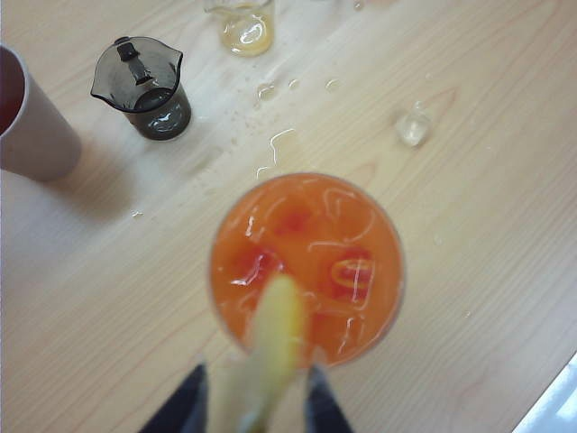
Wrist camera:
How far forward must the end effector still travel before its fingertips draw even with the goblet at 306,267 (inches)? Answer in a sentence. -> The approach depth from the fingertips to the goblet at 306,267 is about 2.0 inches.
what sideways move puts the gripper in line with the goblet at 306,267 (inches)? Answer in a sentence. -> The left/right gap between the gripper fingers and the goblet at 306,267 measures 0.5 inches right.
